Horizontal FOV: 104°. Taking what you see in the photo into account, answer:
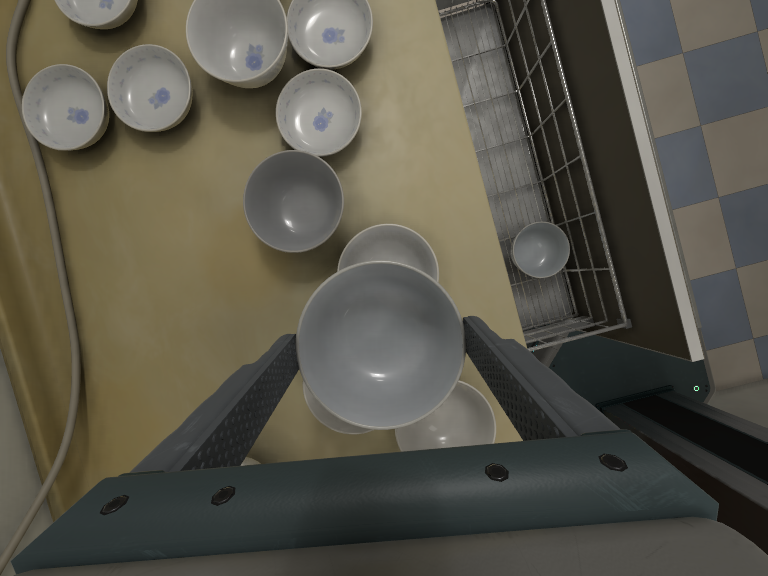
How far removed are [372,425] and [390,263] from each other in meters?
0.108

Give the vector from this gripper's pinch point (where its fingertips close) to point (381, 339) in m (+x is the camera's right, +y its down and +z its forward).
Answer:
(0.000, 0.006, 0.041)

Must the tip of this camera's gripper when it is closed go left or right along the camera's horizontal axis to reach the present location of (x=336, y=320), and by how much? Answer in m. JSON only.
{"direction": "left", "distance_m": 0.036}

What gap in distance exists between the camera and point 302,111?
371 millimetres

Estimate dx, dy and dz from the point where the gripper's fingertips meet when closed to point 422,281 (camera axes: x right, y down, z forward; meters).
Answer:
(0.029, -0.041, 0.001)

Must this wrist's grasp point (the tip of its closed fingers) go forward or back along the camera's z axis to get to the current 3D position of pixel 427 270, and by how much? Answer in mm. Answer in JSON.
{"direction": "forward", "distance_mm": 139}

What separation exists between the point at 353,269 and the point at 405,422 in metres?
0.107

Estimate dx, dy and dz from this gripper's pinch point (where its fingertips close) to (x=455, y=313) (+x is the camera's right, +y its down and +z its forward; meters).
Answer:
(0.049, -0.020, -0.009)

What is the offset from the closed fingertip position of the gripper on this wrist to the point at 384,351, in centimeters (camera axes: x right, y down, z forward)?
(0.3, 1.5, 4.1)

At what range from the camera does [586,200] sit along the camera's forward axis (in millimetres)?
552

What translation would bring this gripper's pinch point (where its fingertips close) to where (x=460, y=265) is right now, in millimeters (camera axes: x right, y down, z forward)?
(99, -65, 175)

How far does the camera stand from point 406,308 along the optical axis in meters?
0.242

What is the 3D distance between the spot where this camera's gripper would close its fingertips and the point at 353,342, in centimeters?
4.7

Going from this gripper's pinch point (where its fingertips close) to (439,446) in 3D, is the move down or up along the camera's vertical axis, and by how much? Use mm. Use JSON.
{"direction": "down", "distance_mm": 155}

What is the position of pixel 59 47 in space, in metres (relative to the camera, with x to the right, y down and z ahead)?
(-0.416, -0.309, 0.385)

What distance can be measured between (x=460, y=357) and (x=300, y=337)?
0.107 m

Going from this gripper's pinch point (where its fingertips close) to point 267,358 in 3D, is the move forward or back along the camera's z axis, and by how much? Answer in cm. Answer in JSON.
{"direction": "back", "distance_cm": 4.1}

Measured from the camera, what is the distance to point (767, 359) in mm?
1236

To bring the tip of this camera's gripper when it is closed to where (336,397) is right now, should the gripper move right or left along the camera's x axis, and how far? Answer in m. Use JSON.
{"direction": "left", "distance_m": 0.031}

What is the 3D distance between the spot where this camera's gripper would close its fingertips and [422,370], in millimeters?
52
